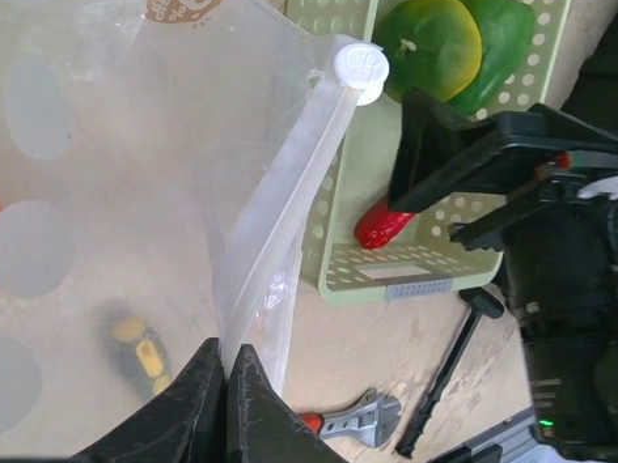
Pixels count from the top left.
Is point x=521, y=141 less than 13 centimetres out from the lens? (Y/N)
N
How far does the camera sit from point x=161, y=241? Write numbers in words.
Thirty-three centimetres
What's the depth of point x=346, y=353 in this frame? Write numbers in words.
Fifty-two centimetres
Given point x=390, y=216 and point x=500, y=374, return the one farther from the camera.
Point x=500, y=374
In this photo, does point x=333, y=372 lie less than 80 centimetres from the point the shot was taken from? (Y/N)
Y
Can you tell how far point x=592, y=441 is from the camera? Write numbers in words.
Twenty-five centimetres
